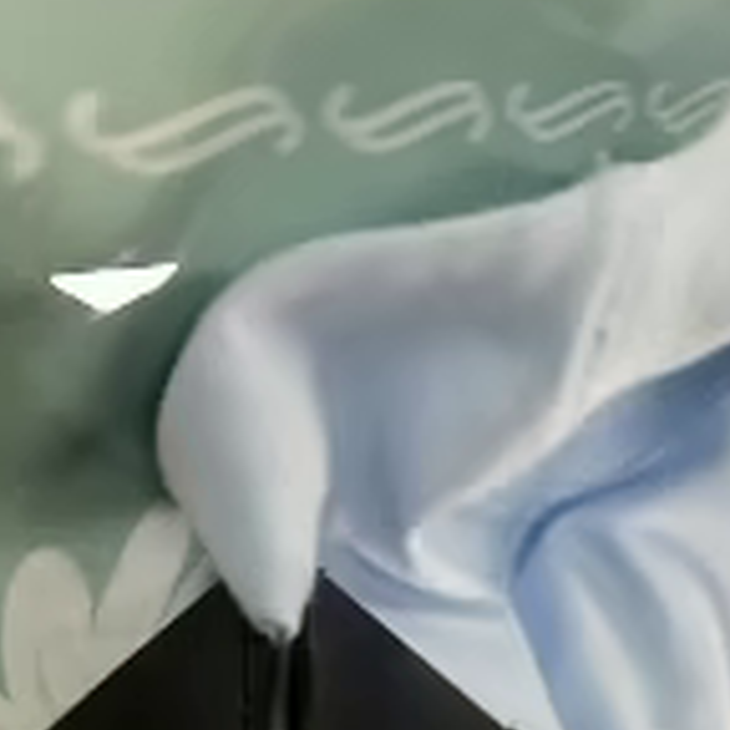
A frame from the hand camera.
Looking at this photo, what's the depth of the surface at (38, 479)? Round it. The camera is 0.15 m from the surface at (38, 479).
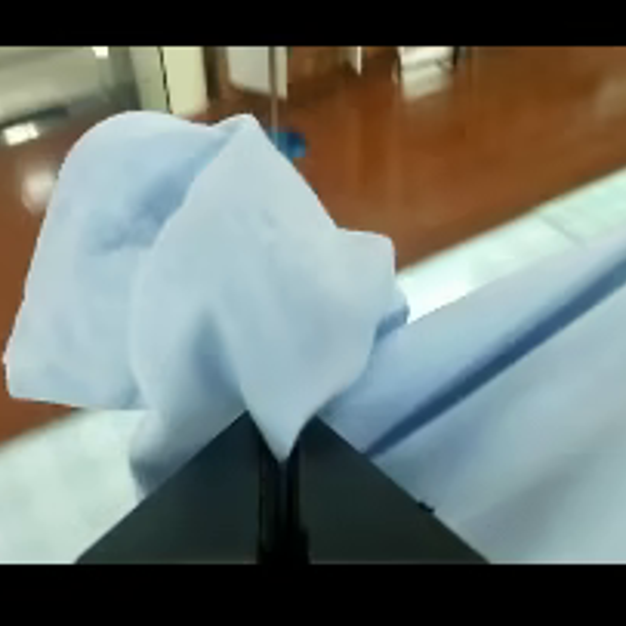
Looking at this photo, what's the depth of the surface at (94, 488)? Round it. The camera is 0.76 m from the surface at (94, 488).
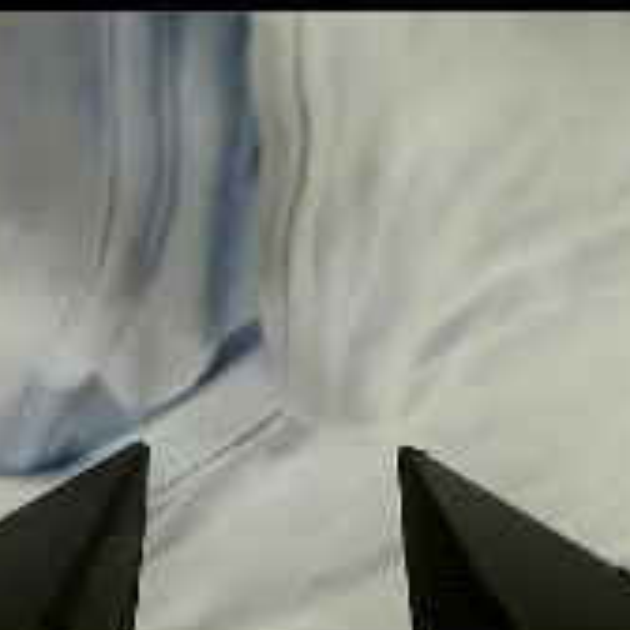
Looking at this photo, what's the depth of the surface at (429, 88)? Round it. The camera is 0.18 m from the surface at (429, 88).
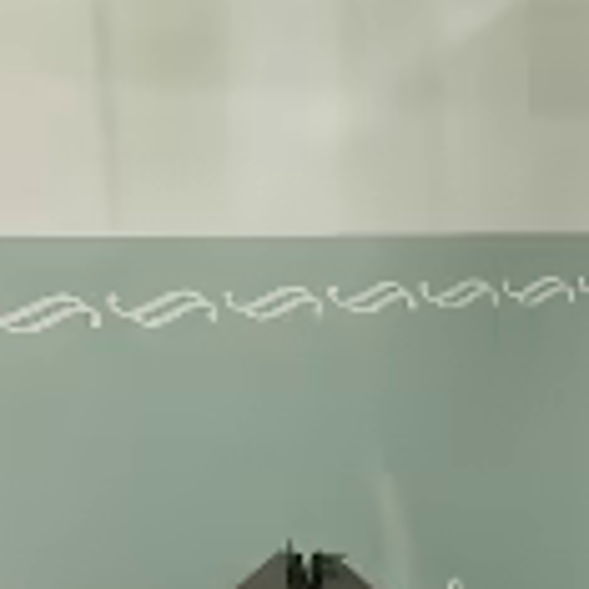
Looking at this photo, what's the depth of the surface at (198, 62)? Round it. The camera is 0.33 m from the surface at (198, 62).
